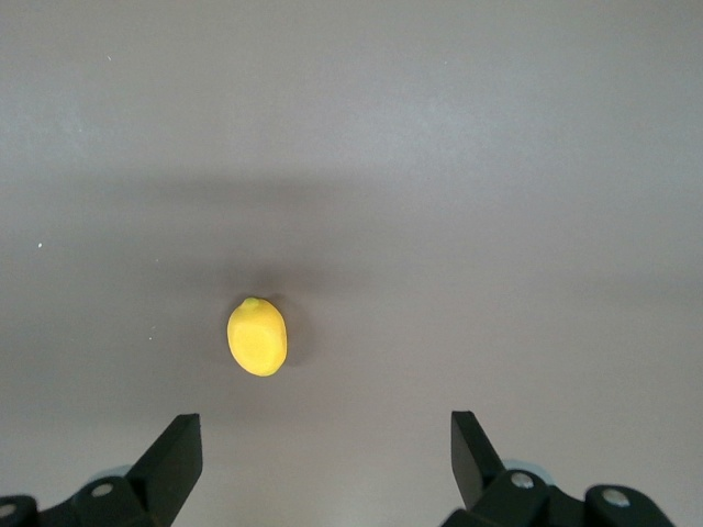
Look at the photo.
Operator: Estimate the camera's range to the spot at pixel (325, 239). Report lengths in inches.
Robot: The spot at pixel (325, 239) sits about 18.8 in away.
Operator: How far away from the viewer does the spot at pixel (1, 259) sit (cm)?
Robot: Somewhere near 48.1 cm.
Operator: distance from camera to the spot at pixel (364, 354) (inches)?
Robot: Close to 20.2 in.
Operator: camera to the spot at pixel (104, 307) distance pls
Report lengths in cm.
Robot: Looks like 49.7 cm.
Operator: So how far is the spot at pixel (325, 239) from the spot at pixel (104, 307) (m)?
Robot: 0.274 m
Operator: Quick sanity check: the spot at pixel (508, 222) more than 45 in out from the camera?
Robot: No.
